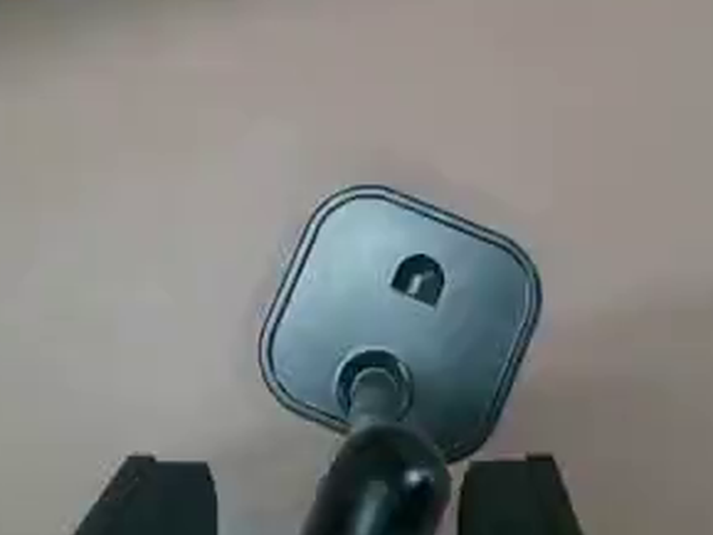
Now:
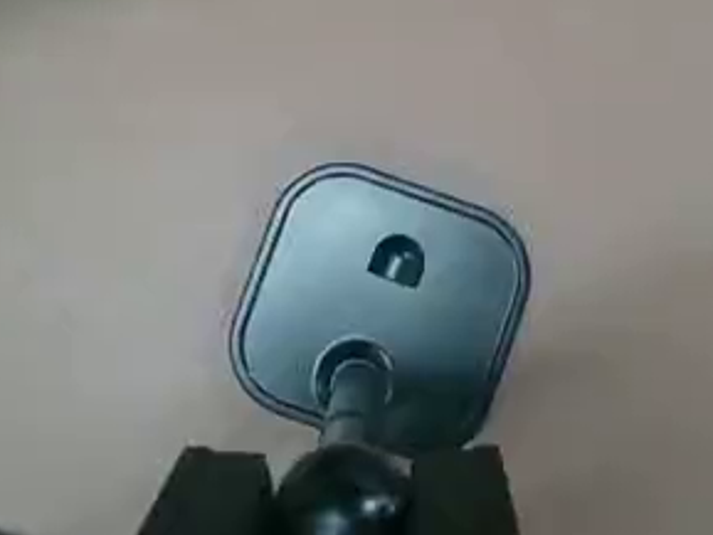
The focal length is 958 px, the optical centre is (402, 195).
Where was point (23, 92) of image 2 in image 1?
[79, 107]
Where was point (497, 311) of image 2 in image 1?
[508, 331]
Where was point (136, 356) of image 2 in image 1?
[171, 356]
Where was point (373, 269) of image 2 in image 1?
[396, 286]
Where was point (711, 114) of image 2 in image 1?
out of view
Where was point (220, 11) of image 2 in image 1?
[264, 41]
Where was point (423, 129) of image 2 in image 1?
[446, 159]
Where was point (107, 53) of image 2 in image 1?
[158, 75]
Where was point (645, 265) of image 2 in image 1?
[647, 294]
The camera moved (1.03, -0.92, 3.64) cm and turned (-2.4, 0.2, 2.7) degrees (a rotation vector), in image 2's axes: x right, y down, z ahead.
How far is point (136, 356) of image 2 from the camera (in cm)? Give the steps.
In image 1: (171, 356)
Lens distortion: small
Without the rotation = (171, 356) rotated by (2.4, -0.2, -2.7) degrees = (176, 326)
Shift in x = 176 - 136 = 40 px
Pixels from centre = 176 - 402 = -226 px
Depth = (focal length * move right - pixels from centre * move ahead) / shift = (958 * 1.03 - (-226) * 3.64) / 40 = (986.74 - (-822.64)) / 40 = 1809.38 / 40 = 45.2 cm
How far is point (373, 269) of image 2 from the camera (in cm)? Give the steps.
In image 1: (396, 286)
Lens distortion: small
Without the rotation = (396, 286) rotated by (2.4, -0.2, -2.7) degrees = (396, 246)
Shift in x = 396 - 373 = 23 px
Pixels from centre = 396 - 402 = -6 px
Depth = (focal length * move right - pixels from centre * move ahead) / shift = (958 * 1.03 - (-6) * 3.64) / 23 = (986.74 - (-21.84)) / 23 = 1008.58 / 23 = 43.9 cm
